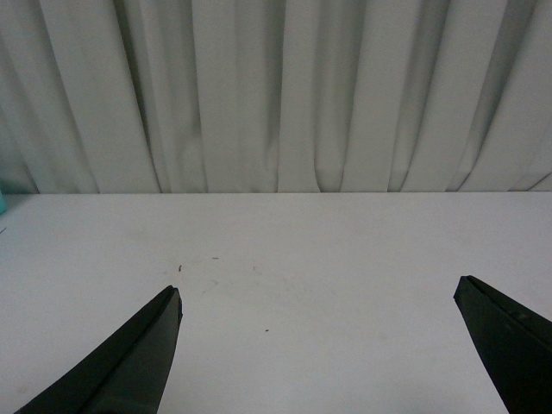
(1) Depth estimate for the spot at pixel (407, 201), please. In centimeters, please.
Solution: Approximately 68.1 centimeters.
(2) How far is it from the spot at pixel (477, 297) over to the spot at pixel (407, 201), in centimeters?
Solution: Approximately 62.7 centimeters.
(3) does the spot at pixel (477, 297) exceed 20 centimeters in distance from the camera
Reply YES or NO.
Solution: NO.
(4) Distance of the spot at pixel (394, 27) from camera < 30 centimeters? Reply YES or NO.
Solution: NO.
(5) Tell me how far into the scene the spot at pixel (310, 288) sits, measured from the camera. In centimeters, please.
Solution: Approximately 47.2 centimeters.
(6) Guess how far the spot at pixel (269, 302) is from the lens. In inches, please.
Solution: Approximately 17.7 inches.
